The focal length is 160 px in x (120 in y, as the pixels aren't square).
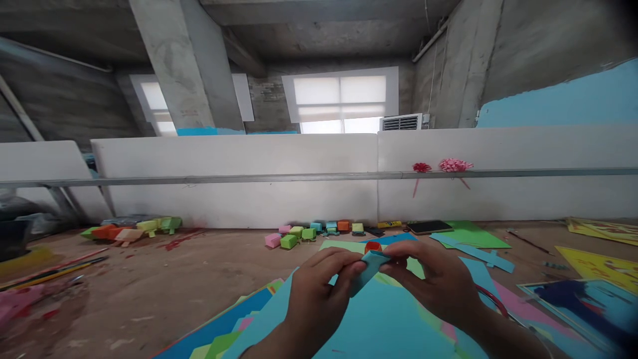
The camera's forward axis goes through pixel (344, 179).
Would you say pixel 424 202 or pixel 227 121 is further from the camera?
pixel 227 121

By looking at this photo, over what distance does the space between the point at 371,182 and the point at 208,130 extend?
2.162 m

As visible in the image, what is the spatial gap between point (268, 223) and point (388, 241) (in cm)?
48.8

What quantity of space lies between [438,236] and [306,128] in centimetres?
344.0

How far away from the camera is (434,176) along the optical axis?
601 mm

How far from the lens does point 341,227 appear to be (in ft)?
1.994

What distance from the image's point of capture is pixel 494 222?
68.4 cm

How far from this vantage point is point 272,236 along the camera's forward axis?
54.6 cm

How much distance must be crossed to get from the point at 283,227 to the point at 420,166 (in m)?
0.608

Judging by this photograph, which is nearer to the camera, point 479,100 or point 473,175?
point 473,175

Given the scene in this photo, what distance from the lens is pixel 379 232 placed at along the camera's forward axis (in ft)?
1.958

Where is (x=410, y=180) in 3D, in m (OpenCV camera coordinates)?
(0.270, 0.007, 0.651)

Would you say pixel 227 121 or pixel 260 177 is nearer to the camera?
pixel 260 177

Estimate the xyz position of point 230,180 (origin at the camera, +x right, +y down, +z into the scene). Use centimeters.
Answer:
(-45.4, 0.3, 62.8)

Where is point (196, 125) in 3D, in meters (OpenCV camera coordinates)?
(-1.770, -0.854, 1.883)

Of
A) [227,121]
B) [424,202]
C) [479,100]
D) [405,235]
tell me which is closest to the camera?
[405,235]

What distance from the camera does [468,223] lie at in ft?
2.206

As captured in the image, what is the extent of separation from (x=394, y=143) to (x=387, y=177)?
0.607 ft

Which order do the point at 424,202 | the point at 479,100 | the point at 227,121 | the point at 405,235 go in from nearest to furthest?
the point at 405,235 < the point at 424,202 < the point at 479,100 < the point at 227,121

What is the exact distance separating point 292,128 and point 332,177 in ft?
11.394

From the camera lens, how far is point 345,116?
3572 millimetres

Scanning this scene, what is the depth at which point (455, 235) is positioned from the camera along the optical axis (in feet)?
1.885

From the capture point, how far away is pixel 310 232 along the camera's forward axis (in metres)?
0.572
